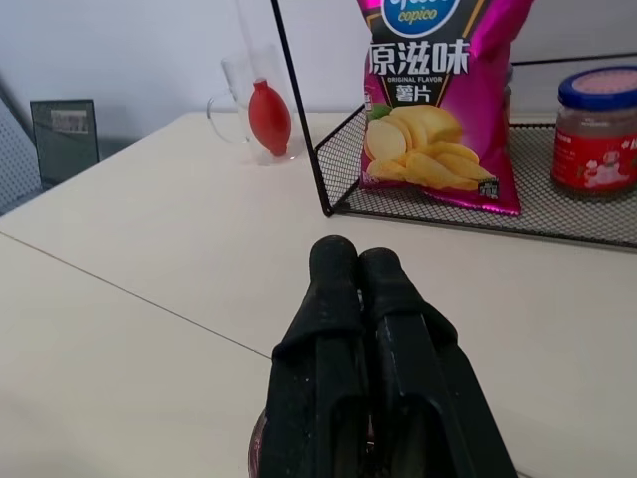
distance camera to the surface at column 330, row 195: 39.2 cm
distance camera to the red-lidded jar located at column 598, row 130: 26.5 cm
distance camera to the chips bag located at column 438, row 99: 26.9 cm
